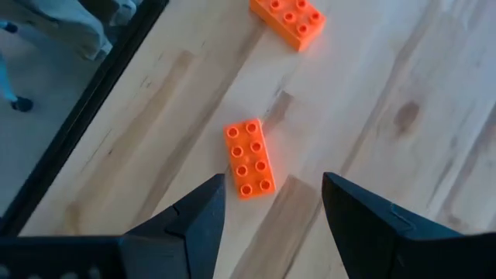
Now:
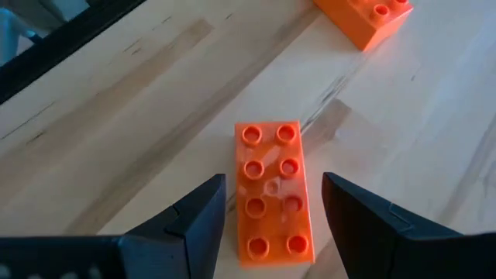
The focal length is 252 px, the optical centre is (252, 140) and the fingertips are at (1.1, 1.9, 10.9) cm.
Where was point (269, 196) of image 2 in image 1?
[248, 164]
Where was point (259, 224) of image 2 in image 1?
[244, 178]
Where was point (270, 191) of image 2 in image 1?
[247, 161]
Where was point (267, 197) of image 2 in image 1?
[247, 165]
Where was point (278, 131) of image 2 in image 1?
[247, 127]
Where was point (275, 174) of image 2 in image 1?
[249, 152]
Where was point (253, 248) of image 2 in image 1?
[244, 191]
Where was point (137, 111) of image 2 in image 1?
[161, 126]
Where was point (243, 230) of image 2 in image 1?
[237, 183]
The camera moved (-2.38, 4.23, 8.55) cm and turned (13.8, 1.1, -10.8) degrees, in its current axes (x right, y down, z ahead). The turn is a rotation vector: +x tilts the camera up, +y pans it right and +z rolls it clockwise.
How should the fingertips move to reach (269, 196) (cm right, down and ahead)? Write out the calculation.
Match in image 1: (248, 164)
Lens distortion: small
With the camera's turn undone = (248, 164) rotated by (-13.8, -1.1, 10.8) degrees = (232, 226)
Parallax in x = 232 - 269 = -37 px
Pixels from centre = 232 - 252 = -20 px
Depth = (focal length · move right - pixels from centre · move ahead) / parallax = (252 · (-2.38) - (-20) · 8.55) / (-37) = (-599.76 - (-171)) / (-37) = -428.76 / (-37) = 11.6 cm
Right of the camera = (x - centre x) · depth / focal length = (269 - 252) · 11.6 / 252 = 0.8 cm
Down from the camera = (y - centre y) · depth / focal length = (196 - 140) · 11.6 / 252 = 2.6 cm
From the fingertips = (right, down, depth) - fingertips = (0.8, 2.6, 11.6) - (1.1, 1.9, 10.9) = (-0.3, 0.7, 0.7) cm
Would the fingertips close on that exact spot? yes
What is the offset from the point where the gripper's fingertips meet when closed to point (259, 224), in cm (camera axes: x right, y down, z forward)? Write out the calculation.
Match in image 1: (244, 178)
Lens distortion: small
With the camera's turn undone = (244, 178) rotated by (-13.8, -1.1, 10.8) degrees = (225, 241)
Parallax in x = 225 - 259 = -34 px
Pixels from centre = 225 - 252 = -27 px
Depth = (focal length · move right - pixels from centre · move ahead) / parallax = (252 · (-2.38) - (-27) · 8.55) / (-34) = (-599.76 - (-230.85)) / (-34) = -368.91 / (-34) = 10.9 cm
Right of the camera = (x - centre x) · depth / focal length = (259 - 252) · 10.9 / 252 = 0.3 cm
Down from the camera = (y - centre y) · depth / focal length = (224 - 140) · 10.9 / 252 = 3.6 cm
From the fingertips = (right, down, depth) - fingertips = (0.3, 3.6, 10.9) - (1.1, 1.9, 10.9) = (-0.8, 1.7, 0.0) cm
Would the fingertips close on that exact spot? maybe
